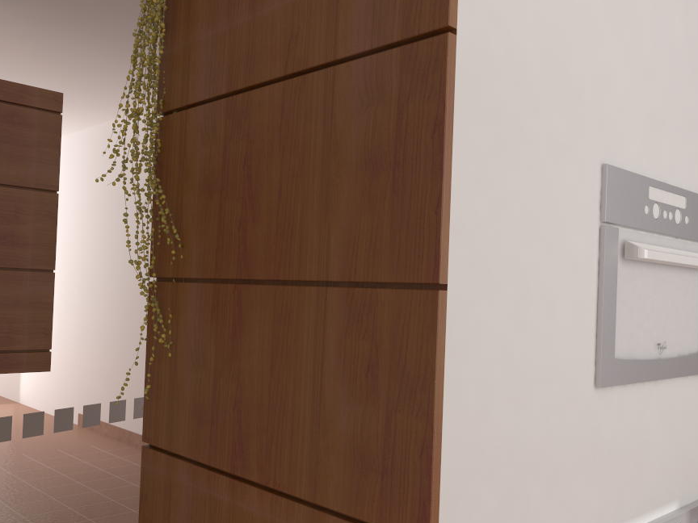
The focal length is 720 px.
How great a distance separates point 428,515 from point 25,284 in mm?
2415

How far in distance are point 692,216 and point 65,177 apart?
5723 mm

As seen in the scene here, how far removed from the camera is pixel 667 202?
5.49ft

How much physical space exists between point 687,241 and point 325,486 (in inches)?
44.0

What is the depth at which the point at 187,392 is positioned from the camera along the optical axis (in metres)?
1.59

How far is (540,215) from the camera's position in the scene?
1.30 m

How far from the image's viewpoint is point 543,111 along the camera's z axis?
51.6 inches

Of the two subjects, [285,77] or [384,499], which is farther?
[285,77]

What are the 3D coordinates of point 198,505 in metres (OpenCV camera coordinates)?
(-0.33, 0.53, 1.54)

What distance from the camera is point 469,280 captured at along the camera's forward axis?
1.15 m

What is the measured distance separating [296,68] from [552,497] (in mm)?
947

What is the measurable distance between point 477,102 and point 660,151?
2.34 ft

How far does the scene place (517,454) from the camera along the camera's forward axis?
4.10 feet

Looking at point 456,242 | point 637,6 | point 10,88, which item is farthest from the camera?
point 10,88

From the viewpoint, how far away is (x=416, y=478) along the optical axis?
1.11 metres

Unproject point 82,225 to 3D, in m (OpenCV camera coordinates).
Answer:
(-2.25, -0.30, 6.06)

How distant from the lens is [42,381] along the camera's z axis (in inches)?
256

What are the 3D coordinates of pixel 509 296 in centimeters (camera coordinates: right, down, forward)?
(28, 6, 123)

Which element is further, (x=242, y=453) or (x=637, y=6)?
(x=637, y=6)

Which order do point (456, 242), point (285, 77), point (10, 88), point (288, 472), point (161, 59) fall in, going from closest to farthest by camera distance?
1. point (456, 242)
2. point (288, 472)
3. point (285, 77)
4. point (161, 59)
5. point (10, 88)

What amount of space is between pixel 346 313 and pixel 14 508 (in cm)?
322

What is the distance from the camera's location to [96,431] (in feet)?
18.5

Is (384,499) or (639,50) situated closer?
(384,499)
